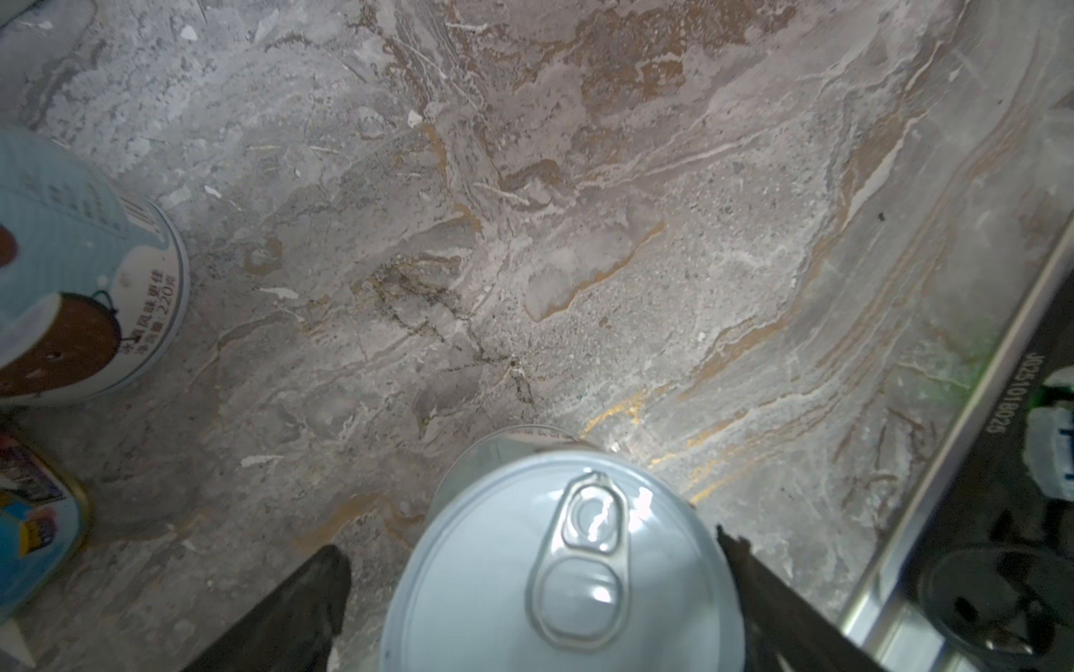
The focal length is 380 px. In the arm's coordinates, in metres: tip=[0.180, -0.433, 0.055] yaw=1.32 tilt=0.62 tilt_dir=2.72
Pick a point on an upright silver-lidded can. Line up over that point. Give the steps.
Upright silver-lidded can: pixel (563, 581)
Going straight down, the gripper lands at: (522, 564)
Offset right in the picture ≈ 0.006 m
Offset up in the picture ≈ 0.004 m
Picture right, in the arm's axes = (cos(yaw), sin(yaw)) = (cos(1.32), sin(1.32)) = (0.248, 0.969)
Picture up, in the arm's axes = (-sin(yaw), cos(yaw)) = (-0.969, 0.248)
Move = offset right × picture right + offset up × picture up = 0.006 × (0.248, 0.969) + 0.004 × (-0.969, 0.248) = (-0.002, 0.007) m
Goal = tip + move = (0.180, -0.433) + (-0.002, 0.007) = (0.178, -0.426) m
Length of the move = √((-0.002)² + 0.007²) = 0.007 m
Lined up before moving (within 0.02 m)? 0.007 < 0.02, so yes
